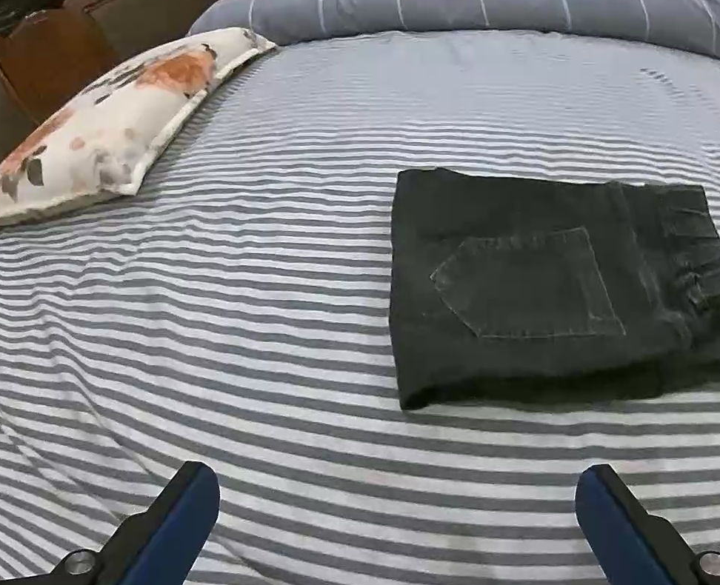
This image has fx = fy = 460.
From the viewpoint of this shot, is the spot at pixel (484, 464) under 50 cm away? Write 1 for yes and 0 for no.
1
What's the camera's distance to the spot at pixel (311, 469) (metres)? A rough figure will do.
0.27 m
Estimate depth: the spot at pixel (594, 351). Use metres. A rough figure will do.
0.26 m
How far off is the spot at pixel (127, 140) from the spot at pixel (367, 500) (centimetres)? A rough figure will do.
59 cm
